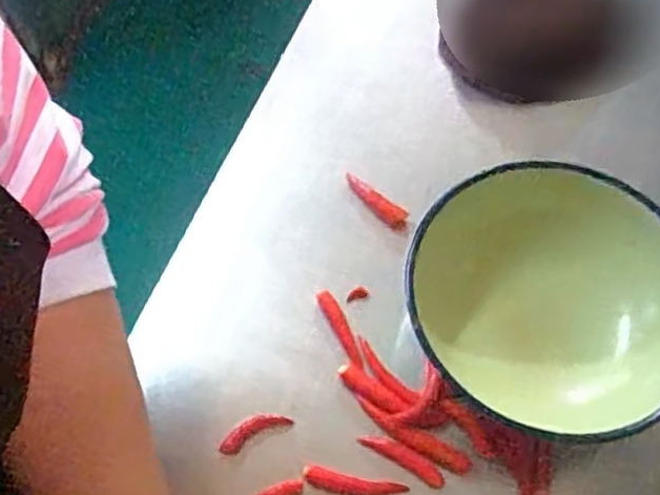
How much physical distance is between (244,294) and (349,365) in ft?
0.308

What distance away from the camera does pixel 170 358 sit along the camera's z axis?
19.32 inches

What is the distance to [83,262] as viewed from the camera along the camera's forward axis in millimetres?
320

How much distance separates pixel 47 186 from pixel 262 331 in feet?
0.730

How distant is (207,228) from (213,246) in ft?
0.053

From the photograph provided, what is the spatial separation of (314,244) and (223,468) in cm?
17.4

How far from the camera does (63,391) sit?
1.034 feet

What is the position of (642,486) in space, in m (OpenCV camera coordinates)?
(0.199, 0.151, 0.442)

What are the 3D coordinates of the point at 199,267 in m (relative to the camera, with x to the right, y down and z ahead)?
(-0.095, 0.015, 0.524)

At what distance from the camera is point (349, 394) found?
46.9cm

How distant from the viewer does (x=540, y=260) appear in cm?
44.9

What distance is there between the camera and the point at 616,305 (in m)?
0.430

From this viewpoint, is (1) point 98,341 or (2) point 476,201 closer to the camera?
(1) point 98,341

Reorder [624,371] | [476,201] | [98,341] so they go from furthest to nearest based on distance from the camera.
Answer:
[476,201]
[624,371]
[98,341]

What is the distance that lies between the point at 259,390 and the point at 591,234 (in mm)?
236

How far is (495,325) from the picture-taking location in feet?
1.481

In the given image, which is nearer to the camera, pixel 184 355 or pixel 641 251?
pixel 641 251

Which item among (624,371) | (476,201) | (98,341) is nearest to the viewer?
(98,341)

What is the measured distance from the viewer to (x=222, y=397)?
0.477 meters

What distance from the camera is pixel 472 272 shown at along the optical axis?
1.498ft

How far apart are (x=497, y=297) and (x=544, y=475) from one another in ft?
0.383

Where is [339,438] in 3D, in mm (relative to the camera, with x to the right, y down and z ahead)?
(6, 125, 459)
